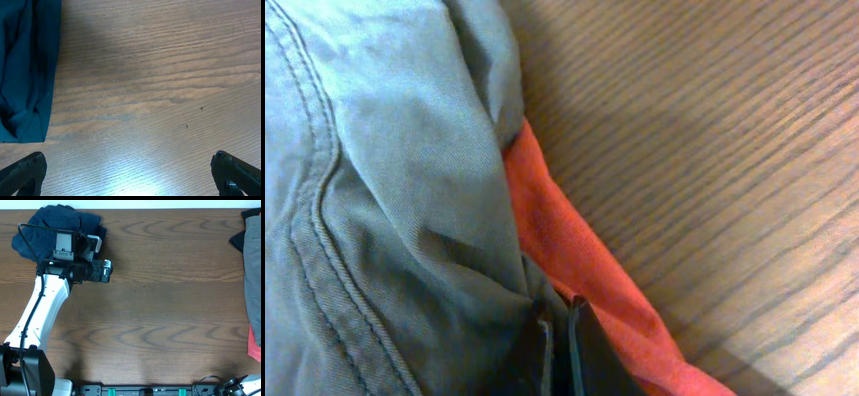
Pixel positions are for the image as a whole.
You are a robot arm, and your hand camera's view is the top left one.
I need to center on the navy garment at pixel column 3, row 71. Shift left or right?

Pretty sure it's left.

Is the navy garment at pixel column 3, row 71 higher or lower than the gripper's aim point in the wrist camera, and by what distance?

Move 20 mm up.

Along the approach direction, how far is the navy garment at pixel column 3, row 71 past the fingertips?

Still 96 mm.

